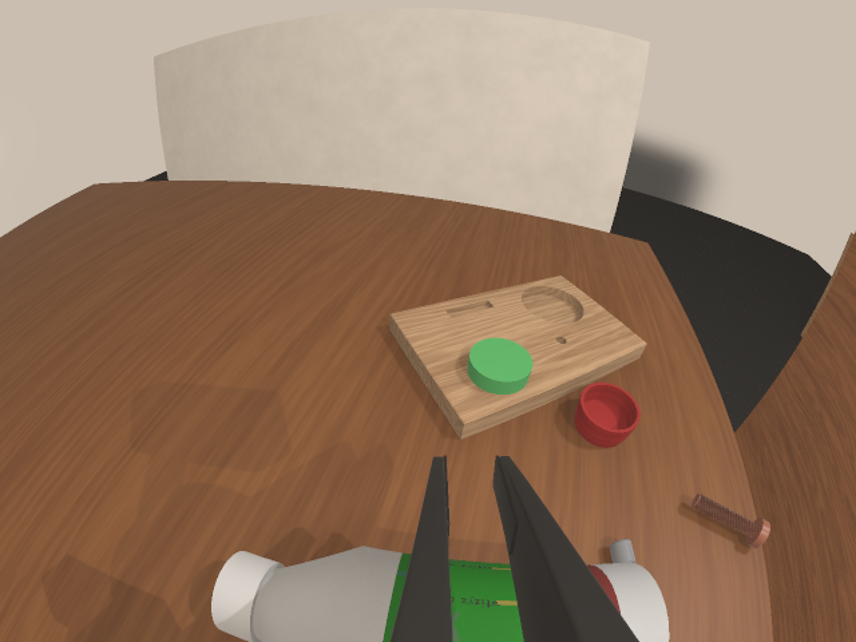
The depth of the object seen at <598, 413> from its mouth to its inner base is 0.5 inches.
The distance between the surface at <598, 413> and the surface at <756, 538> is 4.6 inches.
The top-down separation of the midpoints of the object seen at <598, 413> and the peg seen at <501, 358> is 2.5 inches.
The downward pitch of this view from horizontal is 37°.
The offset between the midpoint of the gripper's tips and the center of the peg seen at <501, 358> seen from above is 3.9 inches.
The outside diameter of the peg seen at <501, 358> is 1.3 inches.
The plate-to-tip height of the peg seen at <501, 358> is 0.4 inches.
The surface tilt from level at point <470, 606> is 16°.
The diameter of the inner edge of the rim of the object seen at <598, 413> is 1.3 inches.
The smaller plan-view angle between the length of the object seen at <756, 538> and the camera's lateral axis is 40°.
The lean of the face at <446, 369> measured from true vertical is 90°.
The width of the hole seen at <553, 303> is 1.9 inches.
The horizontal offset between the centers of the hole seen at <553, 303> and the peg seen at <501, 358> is 3.4 inches.
